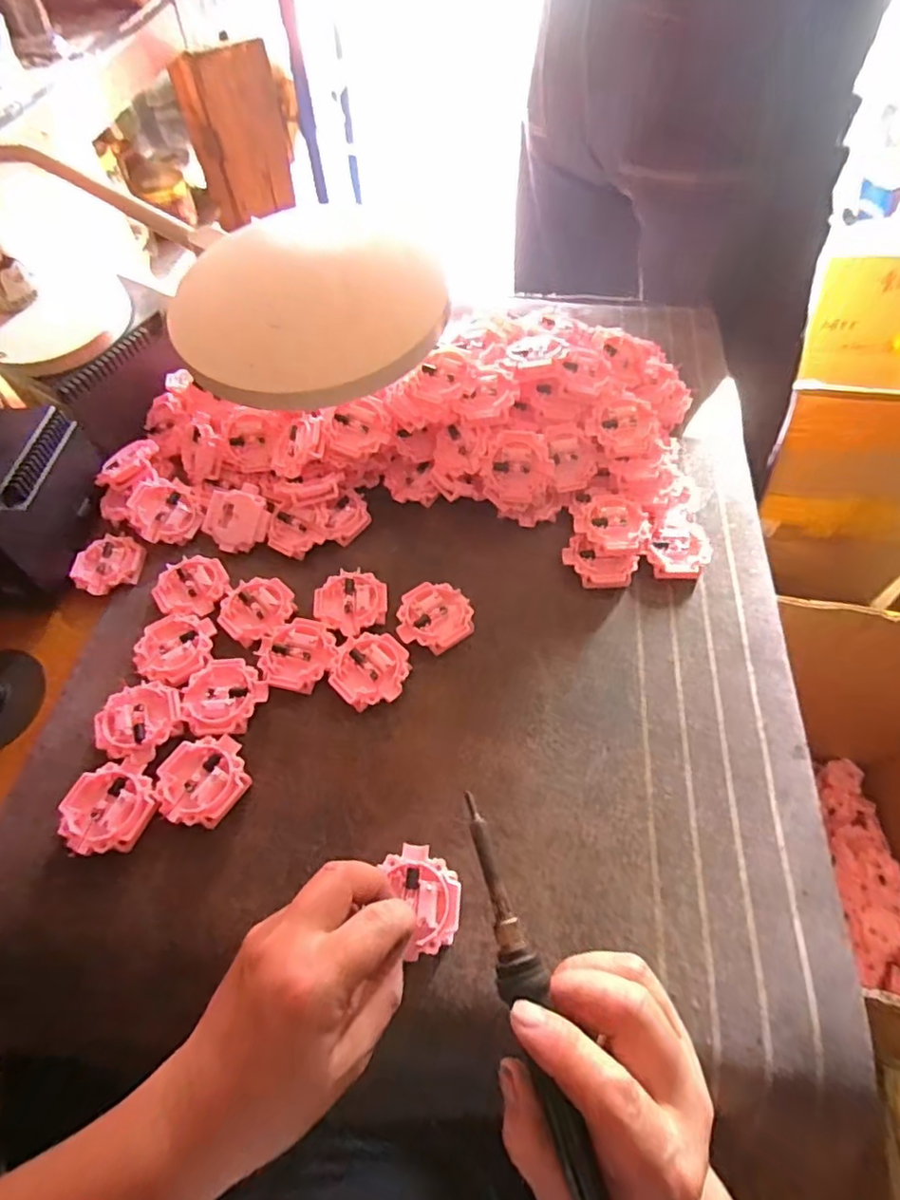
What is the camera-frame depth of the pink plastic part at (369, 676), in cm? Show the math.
Edges: (328, 671), (409, 671)
Actual size across the line of sight ≈ 5.5 cm
Apparent size = 409 - 328 = 81 px
Focal length ≈ 590 px
Distance = focal length · actual size / apparent size = 590 · 5.5 / 81 = 40.1 cm
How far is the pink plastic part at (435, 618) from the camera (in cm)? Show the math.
Edges: (396, 616), (473, 616)
Actual size across the line of sight ≈ 5.6 cm
Apparent size = 473 - 396 = 77 px
Distance = focal length · actual size / apparent size = 590 · 5.6 / 77 = 42.9 cm
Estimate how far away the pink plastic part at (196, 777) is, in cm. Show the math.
Edges: (155, 782), (251, 782)
Actual size across the line of sight ≈ 5.9 cm
Apparent size = 251 - 155 = 96 px
Distance = focal length · actual size / apparent size = 590 · 5.9 / 96 = 36.3 cm
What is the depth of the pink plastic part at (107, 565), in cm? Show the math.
Edges: (72, 565), (144, 565)
Actual size across the line of sight ≈ 5.5 cm
Apparent size = 144 - 72 = 72 px
Distance = focal length · actual size / apparent size = 590 · 5.5 / 72 = 45.1 cm
